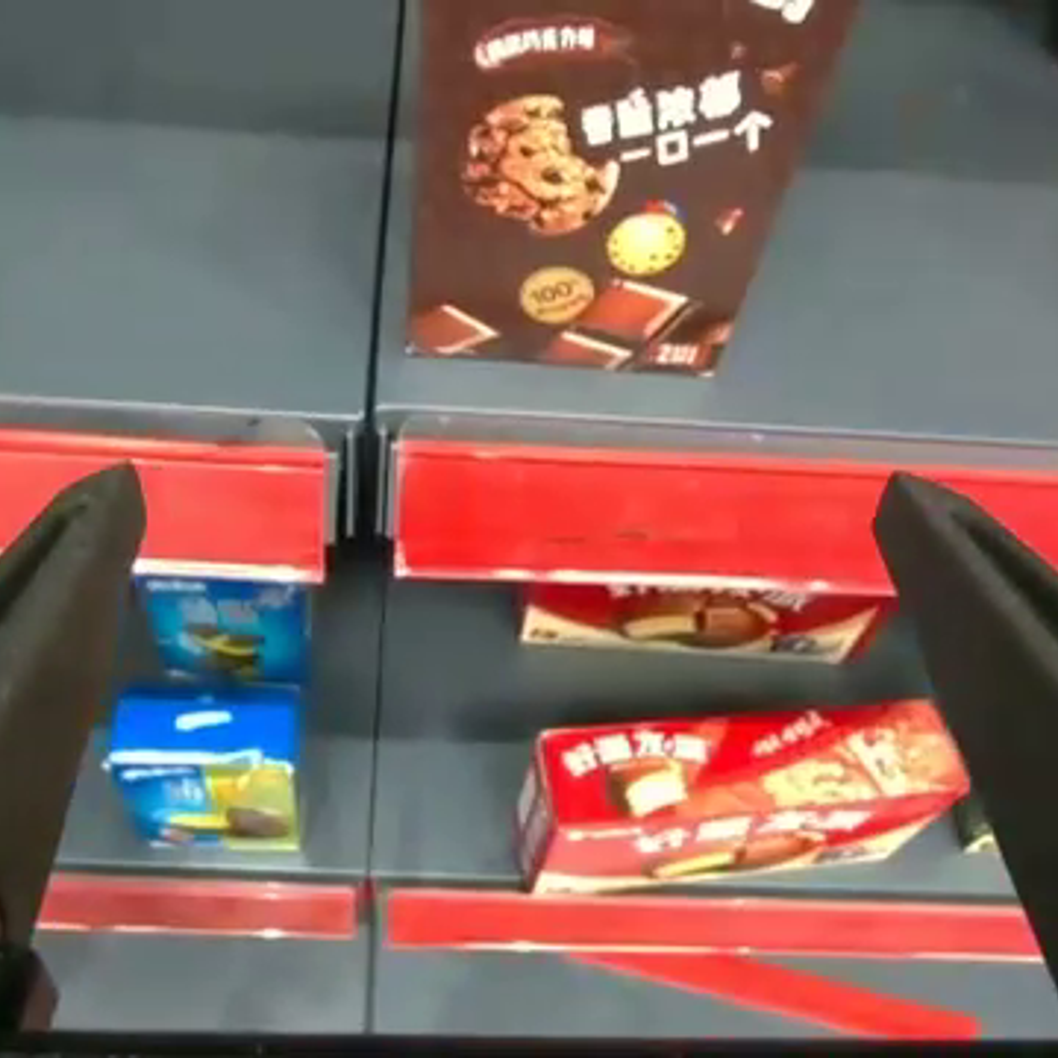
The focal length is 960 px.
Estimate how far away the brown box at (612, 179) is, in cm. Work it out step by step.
True size ≈ 8.9 cm
Edges: (419, 172), (783, 187)
Apparent size = √((783 − 419)² + (187 − 172)²) = 364 px
Distance = focal length × true size ÷ apparent size = 960 × 8.9 ÷ 364 = 23.5 cm
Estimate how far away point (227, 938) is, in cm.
65.1
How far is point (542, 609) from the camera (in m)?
0.65
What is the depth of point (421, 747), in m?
0.62
